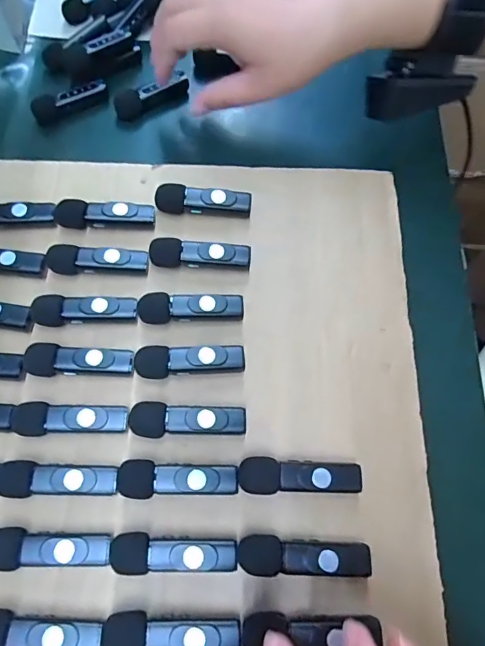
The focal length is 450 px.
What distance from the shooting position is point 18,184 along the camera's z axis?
0.979 feet

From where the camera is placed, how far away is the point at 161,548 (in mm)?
226

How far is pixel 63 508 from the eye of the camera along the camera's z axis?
24.0 cm

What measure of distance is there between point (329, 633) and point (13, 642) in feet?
0.493

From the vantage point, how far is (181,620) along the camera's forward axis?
216 mm

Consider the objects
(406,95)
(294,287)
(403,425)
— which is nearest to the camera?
(403,425)

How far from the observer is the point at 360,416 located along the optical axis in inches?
10.62

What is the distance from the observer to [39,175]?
30.4cm

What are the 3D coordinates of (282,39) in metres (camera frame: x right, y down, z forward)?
(0.024, -0.176, 0.278)

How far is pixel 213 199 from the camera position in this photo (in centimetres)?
29.6

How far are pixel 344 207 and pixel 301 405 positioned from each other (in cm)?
14.3

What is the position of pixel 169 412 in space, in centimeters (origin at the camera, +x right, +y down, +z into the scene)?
(-4.2, 5.1, 25.0)

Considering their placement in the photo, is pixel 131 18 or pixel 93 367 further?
pixel 131 18

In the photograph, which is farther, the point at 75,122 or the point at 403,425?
the point at 75,122

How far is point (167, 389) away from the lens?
0.266m

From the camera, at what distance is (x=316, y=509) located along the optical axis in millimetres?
251

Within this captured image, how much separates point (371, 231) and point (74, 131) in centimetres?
26.1

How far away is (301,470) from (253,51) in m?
0.254

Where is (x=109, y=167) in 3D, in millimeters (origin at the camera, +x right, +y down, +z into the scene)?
(-97, -113, 317)

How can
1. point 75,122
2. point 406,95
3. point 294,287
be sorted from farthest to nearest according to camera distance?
point 75,122 > point 406,95 > point 294,287

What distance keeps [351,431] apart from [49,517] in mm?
176

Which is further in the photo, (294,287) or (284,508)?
(294,287)

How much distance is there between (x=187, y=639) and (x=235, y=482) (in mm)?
74
